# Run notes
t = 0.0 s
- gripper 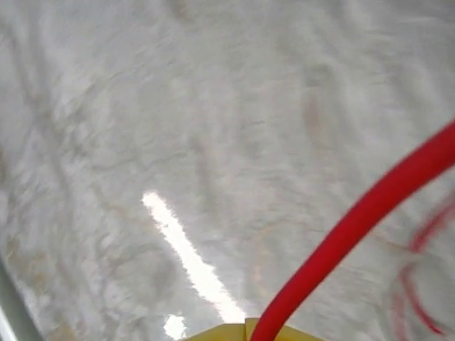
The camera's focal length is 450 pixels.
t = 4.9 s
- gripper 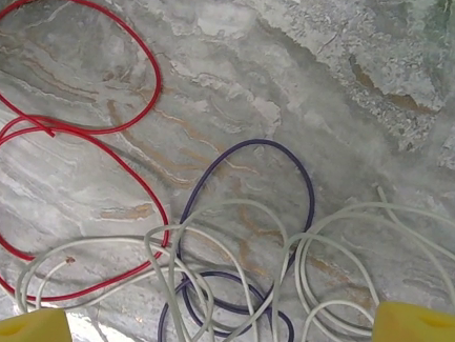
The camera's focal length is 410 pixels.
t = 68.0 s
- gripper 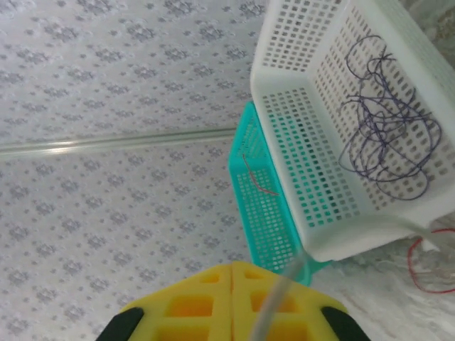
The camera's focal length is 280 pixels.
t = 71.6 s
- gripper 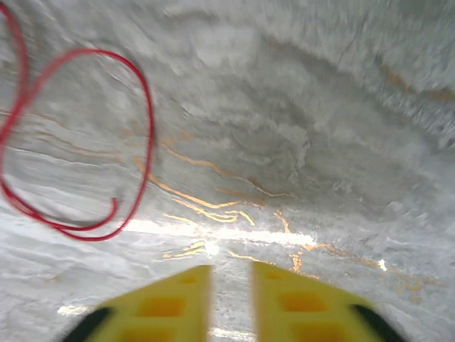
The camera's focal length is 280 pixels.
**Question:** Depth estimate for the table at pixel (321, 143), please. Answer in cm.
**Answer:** About 11.0 cm from the camera.

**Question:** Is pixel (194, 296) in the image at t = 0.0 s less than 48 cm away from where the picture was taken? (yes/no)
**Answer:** Yes.

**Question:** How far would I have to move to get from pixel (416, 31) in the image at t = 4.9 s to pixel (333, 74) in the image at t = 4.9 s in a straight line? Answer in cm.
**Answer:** Close to 3.6 cm.

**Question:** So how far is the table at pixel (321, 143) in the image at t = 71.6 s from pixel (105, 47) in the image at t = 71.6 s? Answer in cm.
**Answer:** approx 9.5 cm

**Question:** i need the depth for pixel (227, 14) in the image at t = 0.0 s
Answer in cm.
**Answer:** It's about 22.1 cm away.

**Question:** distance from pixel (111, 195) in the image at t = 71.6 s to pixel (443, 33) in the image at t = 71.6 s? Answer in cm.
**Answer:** It comes to 14.6 cm.

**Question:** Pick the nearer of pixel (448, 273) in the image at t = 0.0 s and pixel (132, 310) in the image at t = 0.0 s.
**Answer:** That's pixel (448, 273) in the image at t = 0.0 s.

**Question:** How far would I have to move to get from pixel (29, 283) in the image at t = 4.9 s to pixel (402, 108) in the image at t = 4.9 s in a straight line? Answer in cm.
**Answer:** ~17.6 cm

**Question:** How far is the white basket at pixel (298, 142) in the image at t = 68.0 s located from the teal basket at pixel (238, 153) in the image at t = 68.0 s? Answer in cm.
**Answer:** It's about 25.8 cm.

